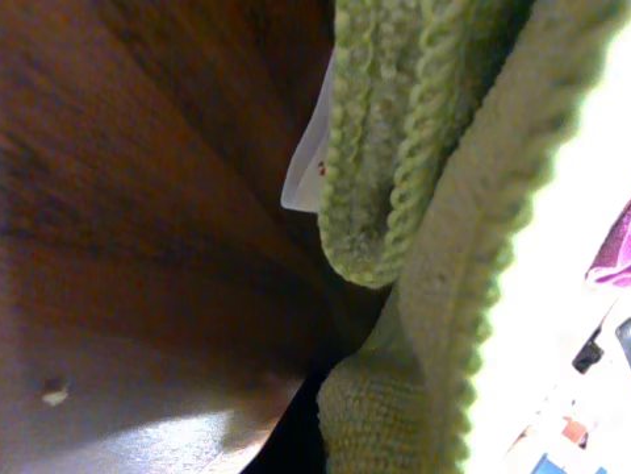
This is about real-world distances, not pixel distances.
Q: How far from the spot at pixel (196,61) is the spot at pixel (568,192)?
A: 43 millimetres
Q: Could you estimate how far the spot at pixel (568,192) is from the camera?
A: 47 millimetres
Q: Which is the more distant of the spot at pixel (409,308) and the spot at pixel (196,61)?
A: the spot at pixel (409,308)
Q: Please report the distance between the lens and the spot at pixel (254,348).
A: 77 millimetres
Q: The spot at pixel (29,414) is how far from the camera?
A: 51 millimetres
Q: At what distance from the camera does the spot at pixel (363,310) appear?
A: 102 millimetres
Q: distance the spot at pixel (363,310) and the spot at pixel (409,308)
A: 38 millimetres
